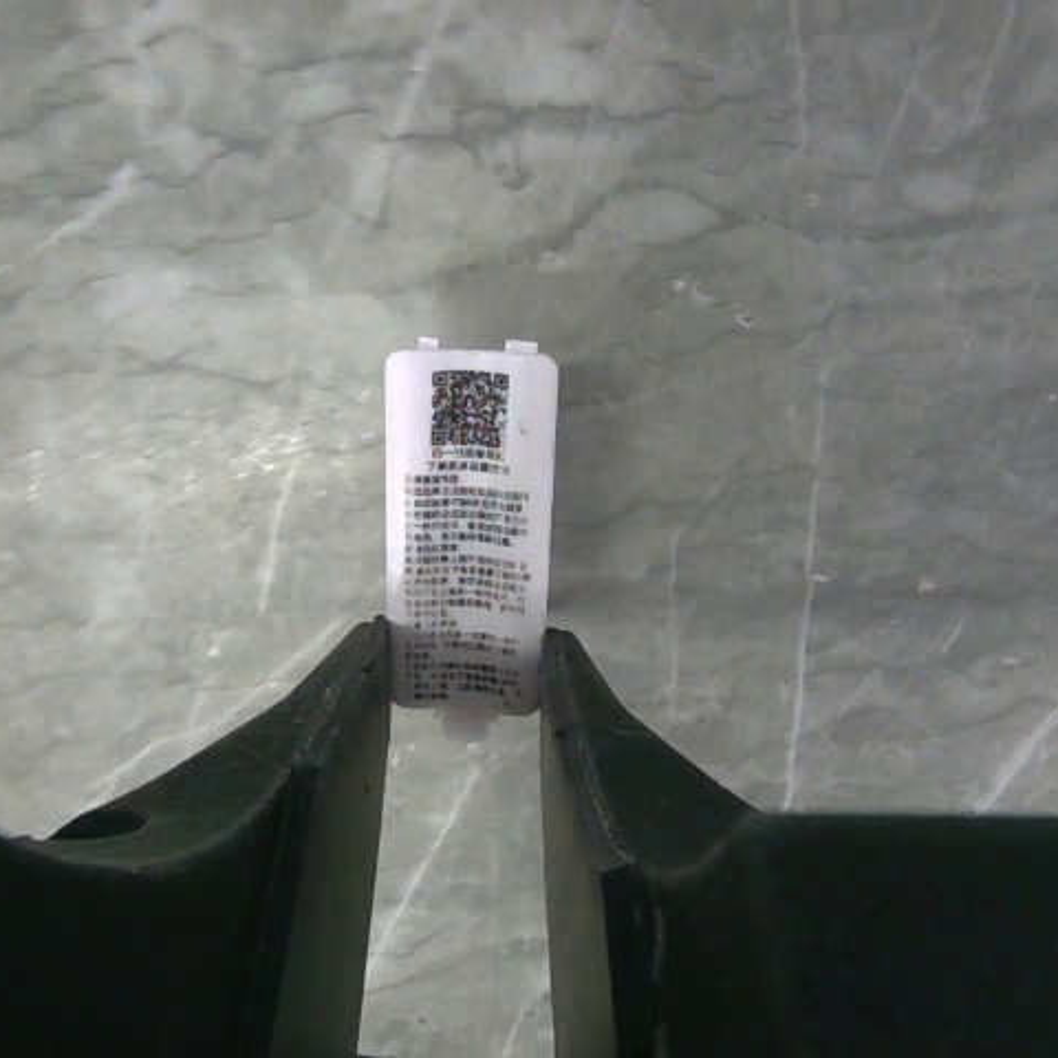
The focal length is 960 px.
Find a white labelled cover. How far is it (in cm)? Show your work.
Position in the image: (472, 508)
Edges: (470, 351), (470, 710)
Apparent size = 710 - 351 = 359 px
Real size ~ 5.4 cm
Distance from the camera = focal length * real size / apparent size = 960 * 5.4 / 359 = 14.4 cm
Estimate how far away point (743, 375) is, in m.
0.149
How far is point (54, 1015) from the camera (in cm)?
4.4
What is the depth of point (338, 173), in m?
0.140
